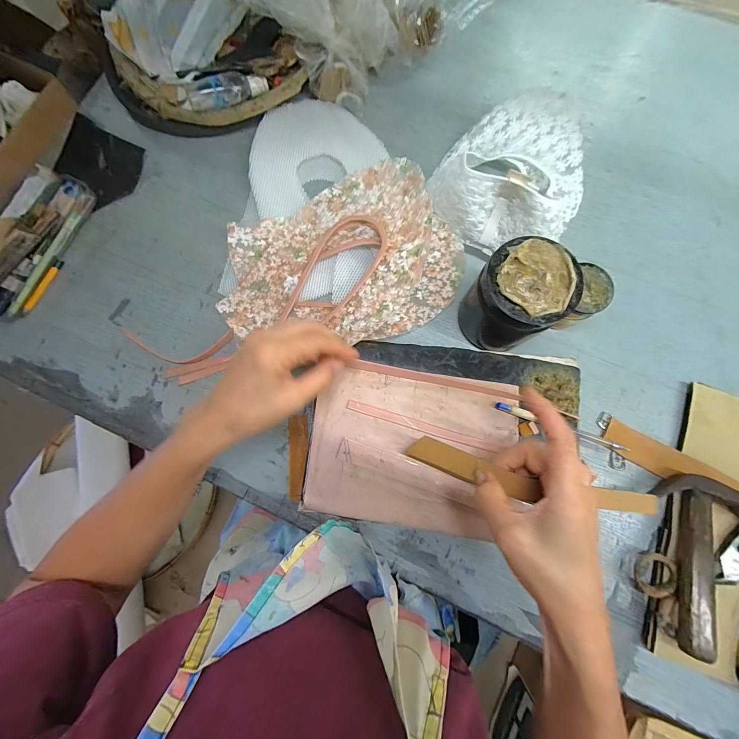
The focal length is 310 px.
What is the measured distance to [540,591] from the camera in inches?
8.59

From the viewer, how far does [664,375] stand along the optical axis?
15.43 inches

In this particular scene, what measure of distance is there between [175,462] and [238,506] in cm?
34.5

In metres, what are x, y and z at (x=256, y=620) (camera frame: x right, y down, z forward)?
(-0.080, 0.177, 0.221)

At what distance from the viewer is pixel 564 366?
353mm

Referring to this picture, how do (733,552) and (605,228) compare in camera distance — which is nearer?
(733,552)

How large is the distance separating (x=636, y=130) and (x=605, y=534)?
0.57 meters

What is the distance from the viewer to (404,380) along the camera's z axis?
0.35 m

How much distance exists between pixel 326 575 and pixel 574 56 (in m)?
0.76

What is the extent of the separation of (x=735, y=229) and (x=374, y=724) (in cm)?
68.9

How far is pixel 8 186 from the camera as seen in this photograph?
45.2 centimetres

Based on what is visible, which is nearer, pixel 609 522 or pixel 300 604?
pixel 300 604

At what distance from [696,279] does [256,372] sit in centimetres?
57.2

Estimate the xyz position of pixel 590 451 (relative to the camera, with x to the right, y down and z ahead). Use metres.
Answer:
(0.266, 0.098, 0.376)

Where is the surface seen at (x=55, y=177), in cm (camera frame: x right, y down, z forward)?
(-45.0, -27.5, 44.8)

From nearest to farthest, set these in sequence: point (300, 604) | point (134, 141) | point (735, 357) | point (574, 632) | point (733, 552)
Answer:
1. point (574, 632)
2. point (300, 604)
3. point (733, 552)
4. point (735, 357)
5. point (134, 141)

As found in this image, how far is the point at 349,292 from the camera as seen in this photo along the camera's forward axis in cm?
40.7

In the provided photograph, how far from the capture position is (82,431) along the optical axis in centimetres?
57.7

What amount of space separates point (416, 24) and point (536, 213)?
324 millimetres

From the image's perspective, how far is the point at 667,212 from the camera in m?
0.43

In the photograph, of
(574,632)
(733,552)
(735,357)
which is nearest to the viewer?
(574,632)

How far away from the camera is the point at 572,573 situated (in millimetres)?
212
